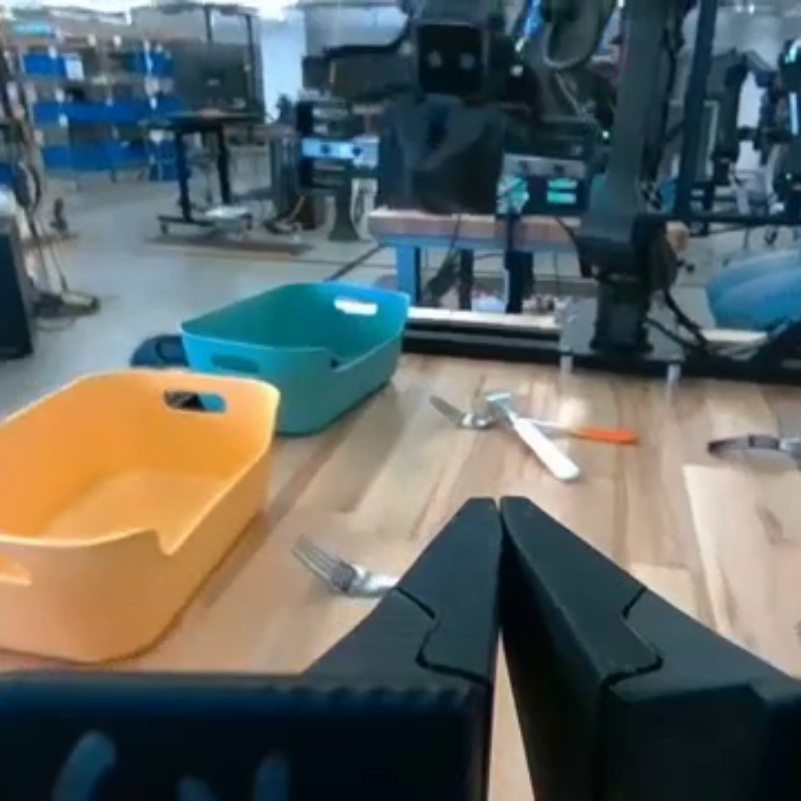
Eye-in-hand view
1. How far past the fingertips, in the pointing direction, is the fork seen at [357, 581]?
In the gripper's forward direction, the gap from the tips to the fork seen at [357, 581] measures 0.257 m.
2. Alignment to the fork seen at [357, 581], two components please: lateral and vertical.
Lining up the fingers on the fork seen at [357, 581] means moving them 0.058 m to the left and 0.179 m down.
